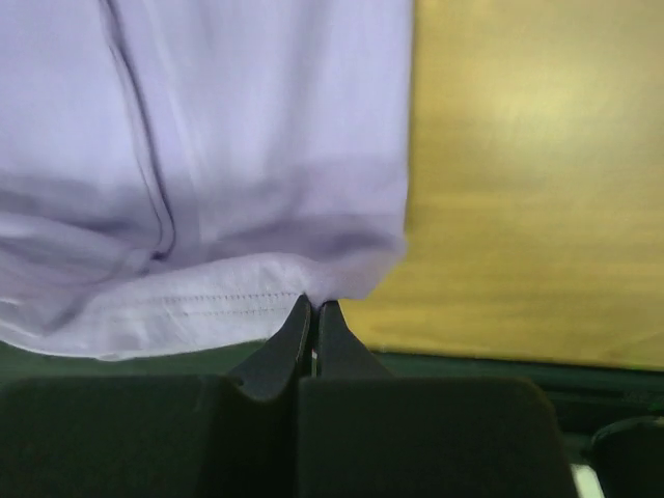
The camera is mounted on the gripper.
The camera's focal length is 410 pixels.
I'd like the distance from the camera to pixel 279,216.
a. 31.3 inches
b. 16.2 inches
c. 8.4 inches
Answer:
c. 8.4 inches
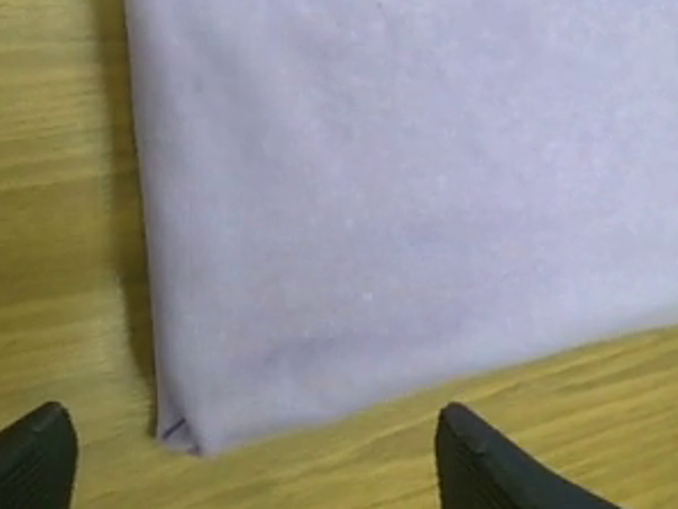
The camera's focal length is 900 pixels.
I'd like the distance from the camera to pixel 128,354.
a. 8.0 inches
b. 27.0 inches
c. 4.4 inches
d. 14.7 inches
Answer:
a. 8.0 inches
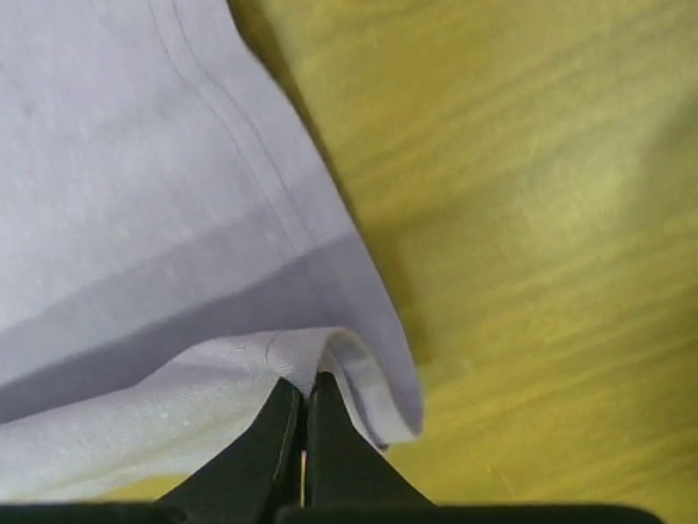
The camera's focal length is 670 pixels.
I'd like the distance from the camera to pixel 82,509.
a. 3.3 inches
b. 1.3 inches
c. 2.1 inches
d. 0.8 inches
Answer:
b. 1.3 inches
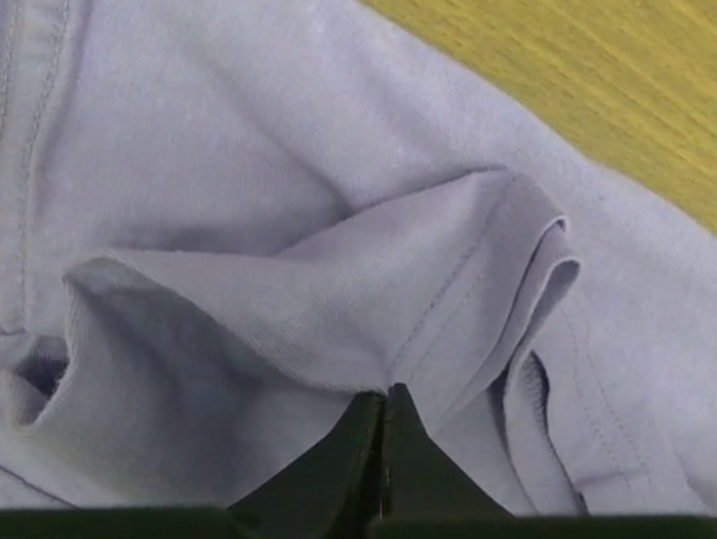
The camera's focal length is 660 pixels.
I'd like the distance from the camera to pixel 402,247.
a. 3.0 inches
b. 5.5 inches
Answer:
b. 5.5 inches
